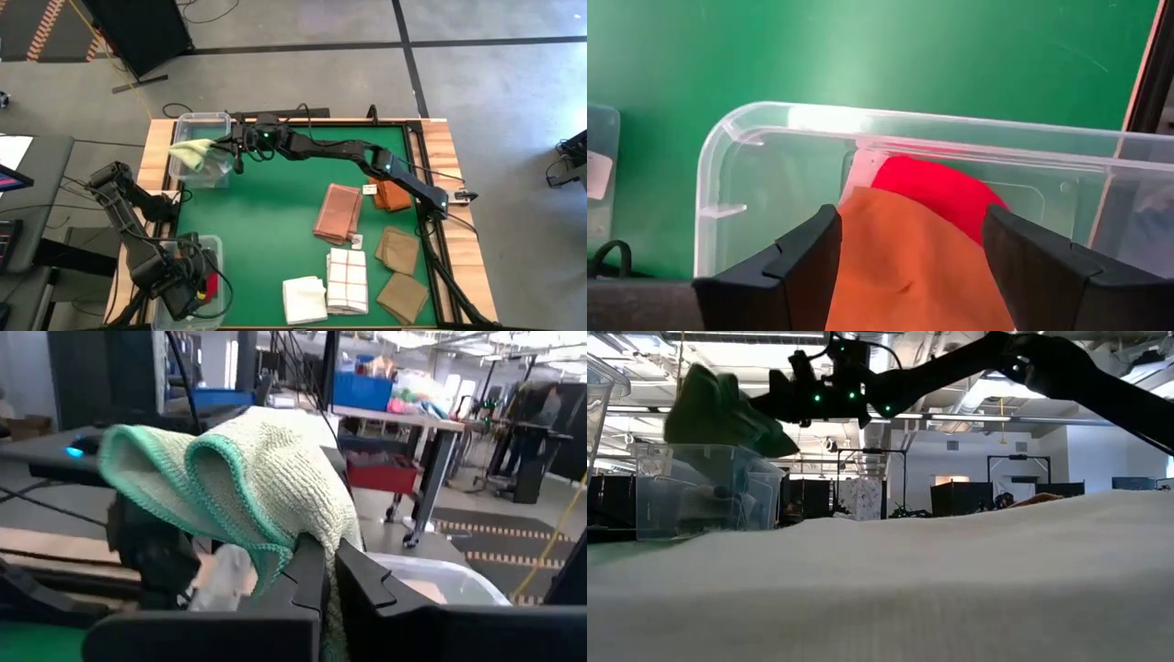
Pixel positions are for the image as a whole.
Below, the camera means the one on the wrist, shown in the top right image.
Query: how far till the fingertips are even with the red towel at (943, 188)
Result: 11.5 centimetres.
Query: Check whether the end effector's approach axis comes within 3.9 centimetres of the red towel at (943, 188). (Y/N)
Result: N.
